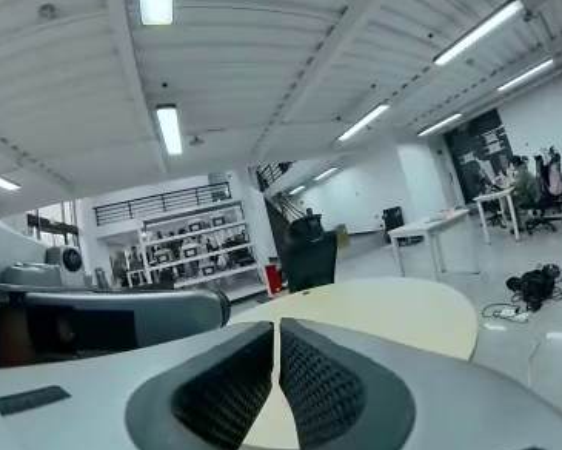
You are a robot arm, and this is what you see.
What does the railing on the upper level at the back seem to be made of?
Dark painted metal
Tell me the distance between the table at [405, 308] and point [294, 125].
12.0 feet
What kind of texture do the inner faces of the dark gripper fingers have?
They are covered in a bumpy, grid-like pattern of small raised shapes.
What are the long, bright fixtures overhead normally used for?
They are used to light up the room.
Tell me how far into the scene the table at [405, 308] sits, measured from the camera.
2.4 feet
